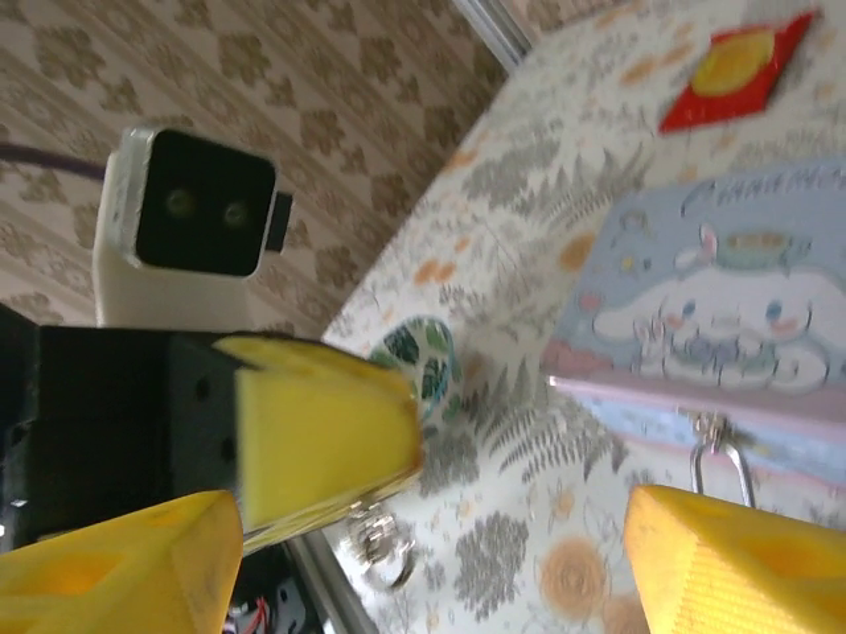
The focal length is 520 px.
L/R offset from the gripper to the key - left: 5 centimeters
end effector to the pale blue tin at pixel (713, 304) axial - 14 centimeters
the key vertical misalignment, end effector frame - down: 26 centimeters
the pale blue tin L-R distance from jaws - right: 13 centimeters
